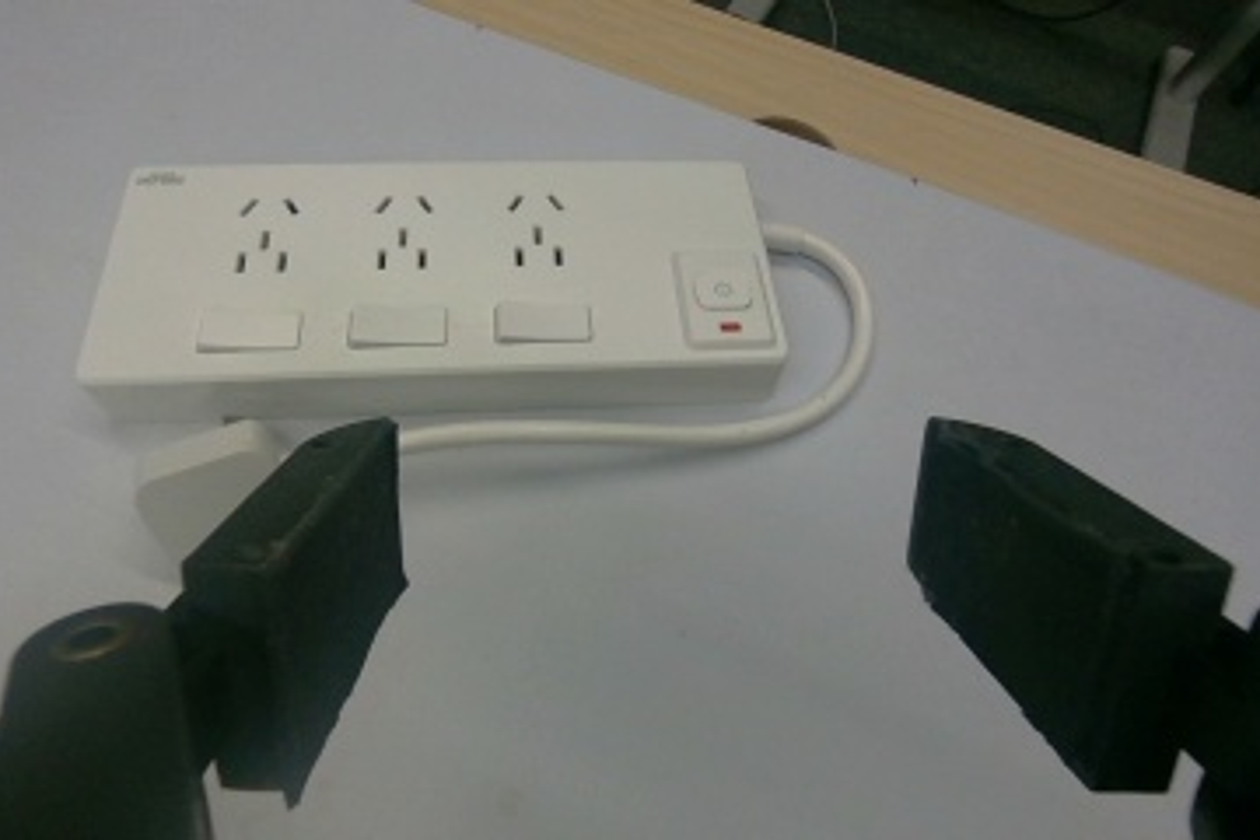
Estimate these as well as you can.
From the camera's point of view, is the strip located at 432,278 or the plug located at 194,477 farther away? strip
